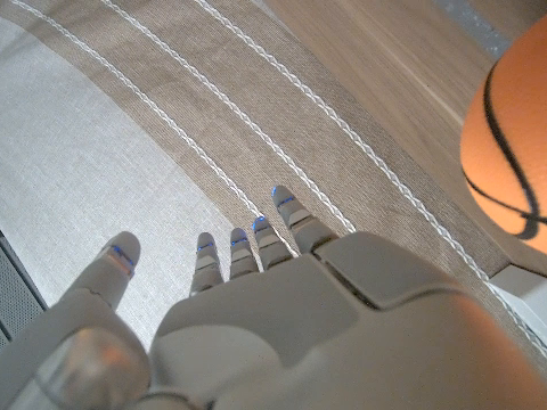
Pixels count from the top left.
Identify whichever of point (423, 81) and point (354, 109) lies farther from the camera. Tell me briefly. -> Point (354, 109) is the more distant one.
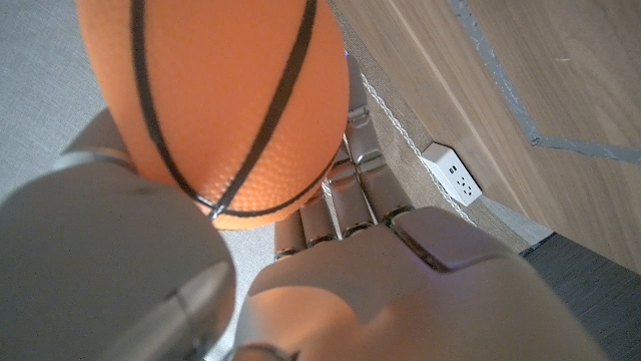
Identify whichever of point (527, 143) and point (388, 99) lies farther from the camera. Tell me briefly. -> Point (388, 99) is the more distant one.
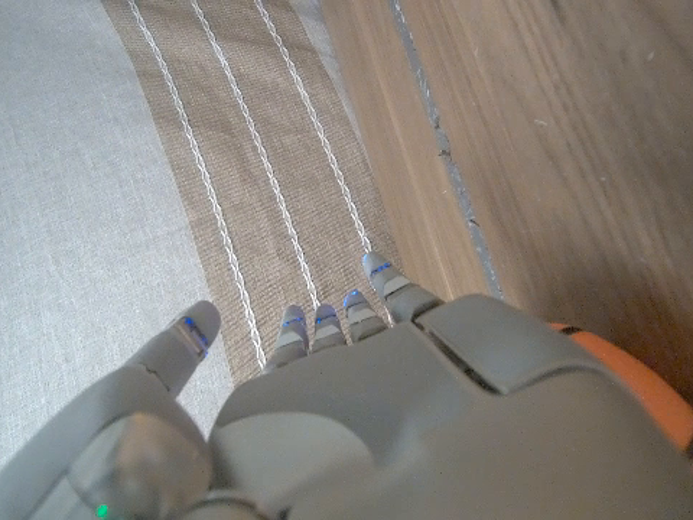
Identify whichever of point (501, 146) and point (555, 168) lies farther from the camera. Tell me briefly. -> Point (501, 146) is the more distant one.
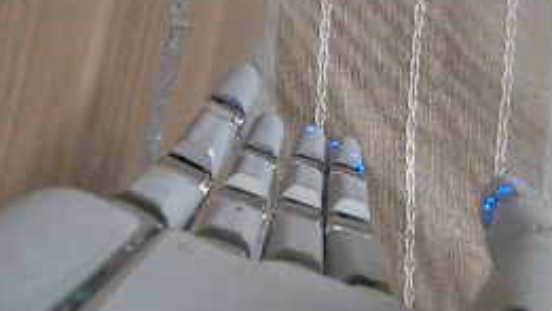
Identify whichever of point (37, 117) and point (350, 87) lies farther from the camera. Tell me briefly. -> Point (350, 87) is the more distant one.
